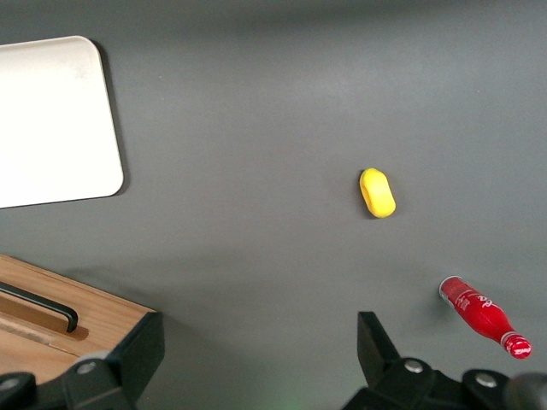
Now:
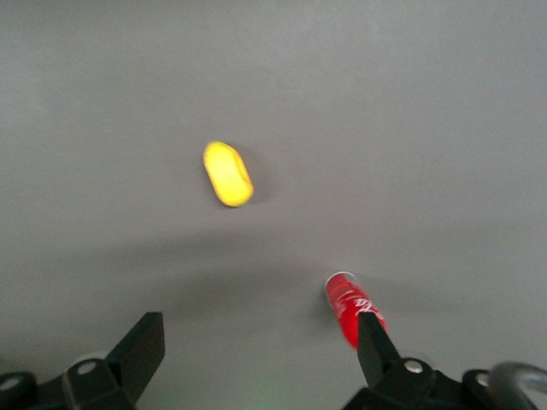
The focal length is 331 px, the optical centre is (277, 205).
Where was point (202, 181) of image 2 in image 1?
[354, 197]
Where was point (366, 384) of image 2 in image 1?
on the gripper
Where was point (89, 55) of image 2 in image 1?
[284, 102]
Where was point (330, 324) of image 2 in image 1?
[442, 318]
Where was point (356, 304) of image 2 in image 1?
[480, 299]
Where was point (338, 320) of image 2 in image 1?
[462, 313]
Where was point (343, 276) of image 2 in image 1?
[457, 279]
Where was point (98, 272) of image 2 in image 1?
[267, 262]
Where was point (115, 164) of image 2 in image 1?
[291, 181]
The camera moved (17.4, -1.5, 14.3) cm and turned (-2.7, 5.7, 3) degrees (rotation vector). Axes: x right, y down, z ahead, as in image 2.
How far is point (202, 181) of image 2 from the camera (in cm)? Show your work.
In image 1: (354, 197)
Lens distortion: small
Without the rotation = (354, 197) rotated by (2.7, -5.7, -3) degrees = (319, 179)
Disparity in x = 319 − 202 = 117 px
Pixels from centre = 319 − 277 = 42 px
Depth = (focal length × move right − pixels from centre × move ahead) / disparity = (331 × 17.4 − 42 × 14.3) / 117 = (5759.4 − 600.6) / 117 = 5158.8 / 117 = 44.1 cm
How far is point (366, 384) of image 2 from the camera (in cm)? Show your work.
In image 1: it moves with the camera, so can't triangulate
Depth ≈ 53.7 cm
